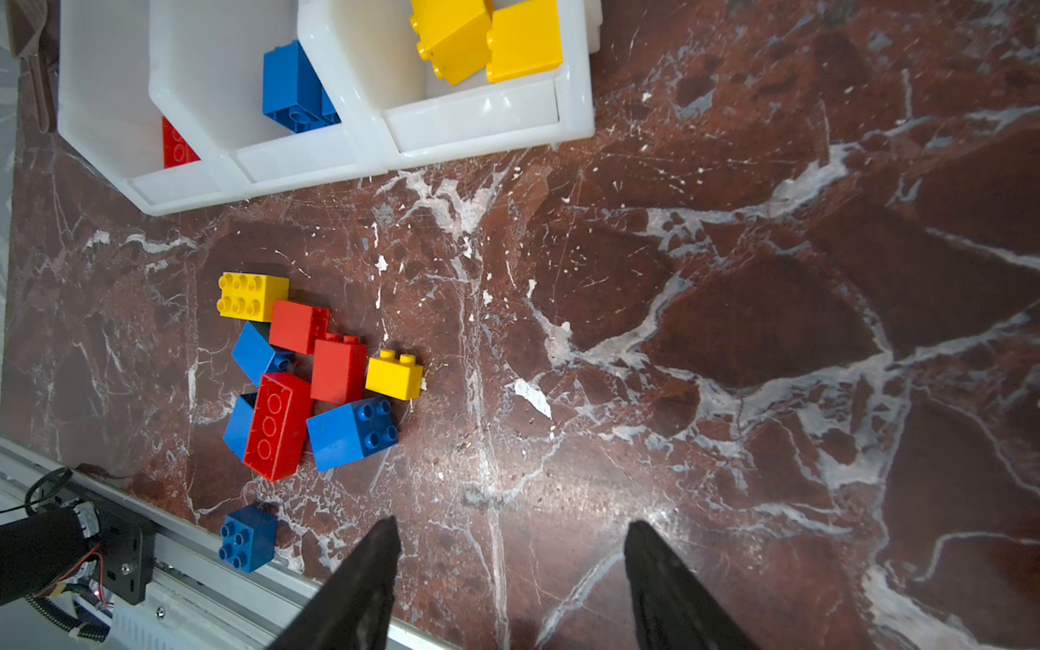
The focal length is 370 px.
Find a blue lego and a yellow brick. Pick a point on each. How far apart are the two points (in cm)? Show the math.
Blue lego: pixel (352, 431), depth ≈ 21.8 cm
Yellow brick: pixel (395, 377), depth ≈ 22.7 cm
Gap across the image ≈ 3.7 cm
Depth gap = 22.7 - 21.8 = 0.9 cm
Total distance = √(gap across the image² + depth gap²) = √(3.7² + 0.9²) = 3.8 cm
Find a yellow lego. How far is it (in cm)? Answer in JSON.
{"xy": [251, 292], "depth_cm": 26.9}
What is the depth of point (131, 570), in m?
0.33
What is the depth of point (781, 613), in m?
0.17
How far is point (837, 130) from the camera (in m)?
0.16
